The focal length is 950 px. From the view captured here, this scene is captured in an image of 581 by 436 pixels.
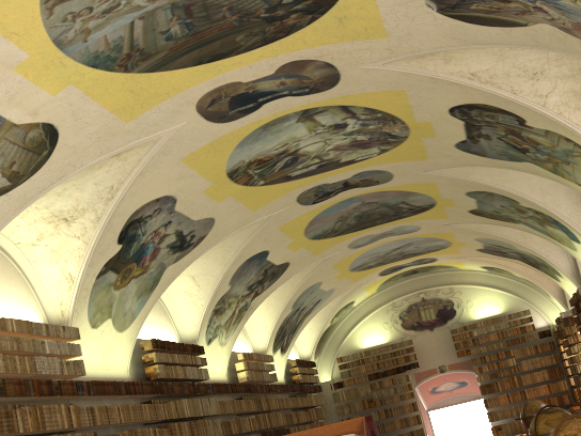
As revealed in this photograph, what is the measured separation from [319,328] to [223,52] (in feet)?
89.8

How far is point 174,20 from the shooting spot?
12445 millimetres

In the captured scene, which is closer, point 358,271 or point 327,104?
point 327,104

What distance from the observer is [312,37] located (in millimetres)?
13960

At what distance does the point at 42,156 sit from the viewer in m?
14.0

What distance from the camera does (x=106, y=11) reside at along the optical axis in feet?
38.1

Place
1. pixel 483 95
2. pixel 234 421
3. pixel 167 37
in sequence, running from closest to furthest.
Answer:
pixel 167 37 < pixel 483 95 < pixel 234 421

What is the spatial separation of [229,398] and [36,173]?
50.6 feet

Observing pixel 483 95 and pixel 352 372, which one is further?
pixel 352 372

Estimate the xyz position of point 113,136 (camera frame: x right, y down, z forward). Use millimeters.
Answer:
(-2804, -1296, 14902)

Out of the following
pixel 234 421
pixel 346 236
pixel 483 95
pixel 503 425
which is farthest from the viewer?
pixel 503 425

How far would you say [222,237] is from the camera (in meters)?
22.6

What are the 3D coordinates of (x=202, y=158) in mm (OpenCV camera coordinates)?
(-1655, -1111, 17700)

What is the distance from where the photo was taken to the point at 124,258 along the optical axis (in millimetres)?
18970

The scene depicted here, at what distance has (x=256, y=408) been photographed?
28.9m

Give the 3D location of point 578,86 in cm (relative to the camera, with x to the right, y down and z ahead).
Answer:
(470, -216, 1578)

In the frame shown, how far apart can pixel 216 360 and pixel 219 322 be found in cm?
142

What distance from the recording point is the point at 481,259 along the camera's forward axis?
38.2m

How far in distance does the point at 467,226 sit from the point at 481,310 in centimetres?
1172

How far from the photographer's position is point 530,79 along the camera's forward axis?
15709mm

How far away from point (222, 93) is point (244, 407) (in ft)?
47.0

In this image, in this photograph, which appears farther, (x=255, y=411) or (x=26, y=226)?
(x=255, y=411)

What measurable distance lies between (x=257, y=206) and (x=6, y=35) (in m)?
11.5
